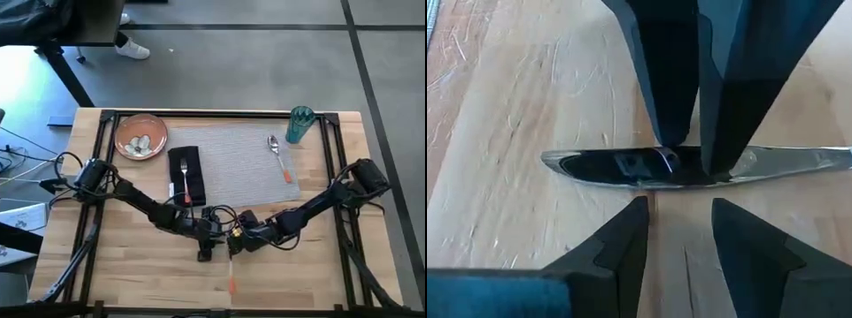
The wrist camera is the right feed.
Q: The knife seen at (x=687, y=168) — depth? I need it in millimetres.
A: The depth is 117mm.
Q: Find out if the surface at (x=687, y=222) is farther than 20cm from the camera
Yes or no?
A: No.
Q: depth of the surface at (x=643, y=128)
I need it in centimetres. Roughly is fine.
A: Approximately 13cm.
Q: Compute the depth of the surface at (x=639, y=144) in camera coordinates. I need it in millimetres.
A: Estimated at 125mm.
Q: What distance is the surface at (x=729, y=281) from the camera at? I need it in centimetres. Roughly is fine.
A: It's roughly 9cm from the lens.
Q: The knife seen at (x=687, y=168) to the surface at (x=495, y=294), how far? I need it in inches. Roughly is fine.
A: I get 4in.
